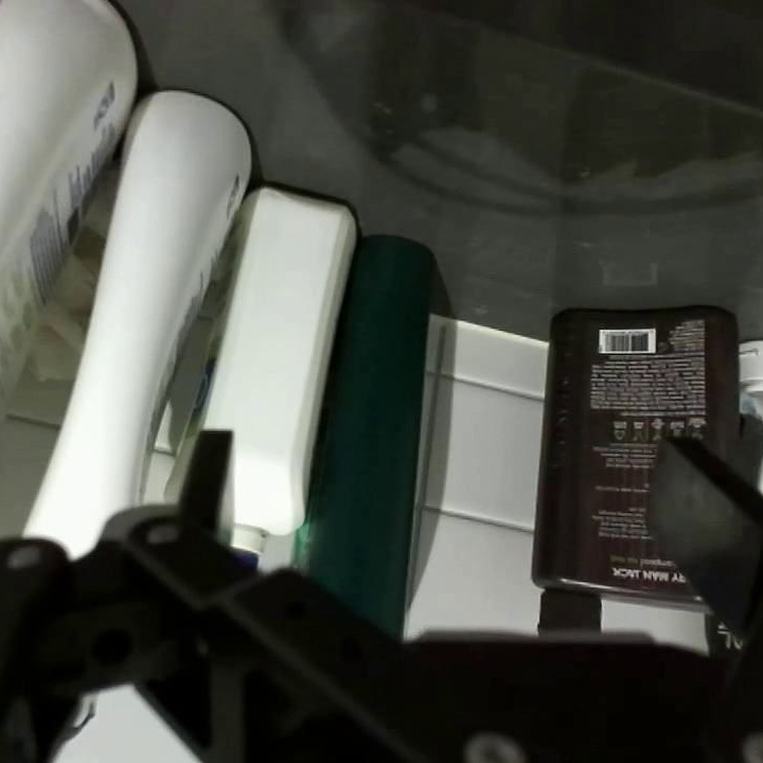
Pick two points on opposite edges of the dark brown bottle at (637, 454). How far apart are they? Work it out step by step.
Actual span ≈ 13.4 cm
Edge pixels: (625, 597), (650, 310)
Span in the image = sqrt((650 - 625)^2 + (597 - 310)^2) = 288 px
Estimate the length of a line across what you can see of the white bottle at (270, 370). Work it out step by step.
Actual span ≈ 4.4 cm
Edge pixels: (215, 360), (325, 380)
Span in the image = sqrt((325 - 215)^2 + (380 - 360)^2) = 112 px
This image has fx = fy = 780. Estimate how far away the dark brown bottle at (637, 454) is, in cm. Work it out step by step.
Distance from the camera = focal length * actual span / span in the image = 780 * 13.4 / 288 = 36.3 cm
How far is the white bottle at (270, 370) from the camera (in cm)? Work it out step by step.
Distance from the camera = focal length * actual span / span in the image = 780 * 4.4 / 112 = 30.6 cm
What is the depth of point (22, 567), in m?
0.103
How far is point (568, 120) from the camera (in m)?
0.262
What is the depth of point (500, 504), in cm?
40.3
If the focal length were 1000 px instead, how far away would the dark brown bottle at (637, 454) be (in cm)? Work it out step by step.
Distance from the camera = focal length * actual span / span in the image = 1000 * 13.4 / 288 = 46.5 cm
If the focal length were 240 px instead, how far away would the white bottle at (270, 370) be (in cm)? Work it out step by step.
Distance from the camera = focal length * actual span / span in the image = 240 * 4.4 / 112 = 9.4 cm
